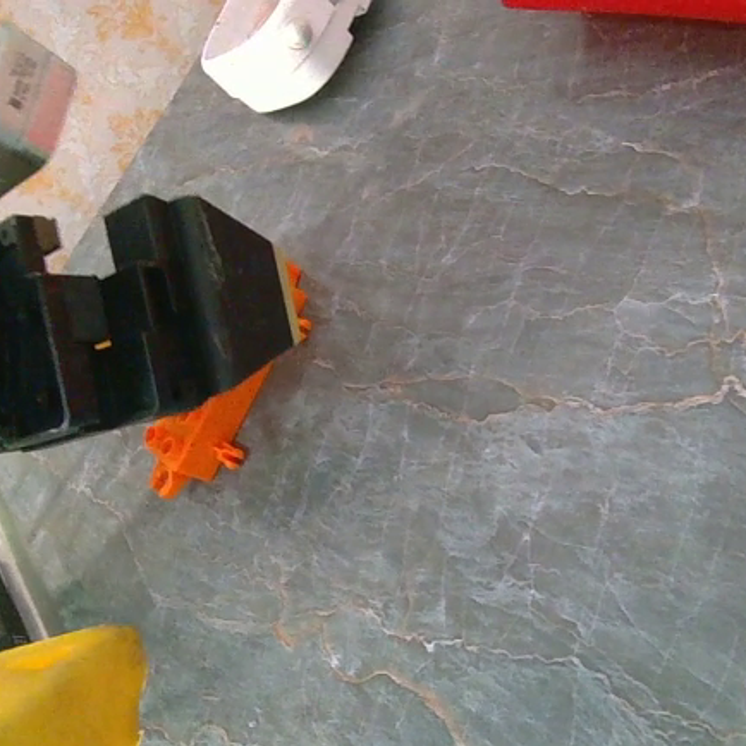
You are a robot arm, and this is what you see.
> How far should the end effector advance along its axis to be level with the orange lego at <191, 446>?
~18.2 centimeters
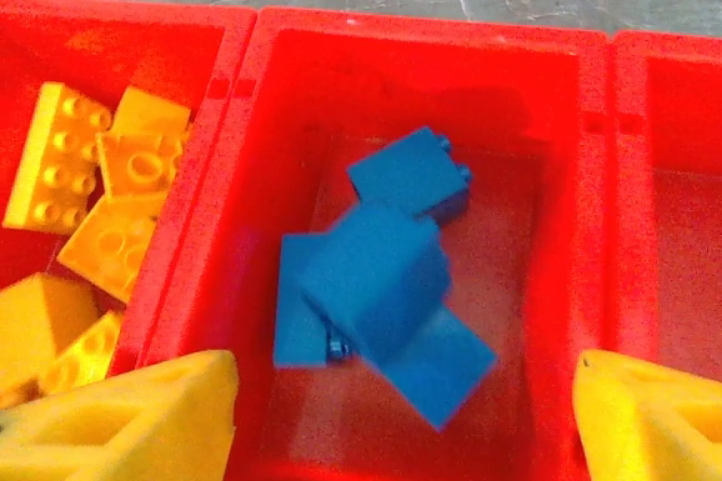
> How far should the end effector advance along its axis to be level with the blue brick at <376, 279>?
~5.9 centimeters
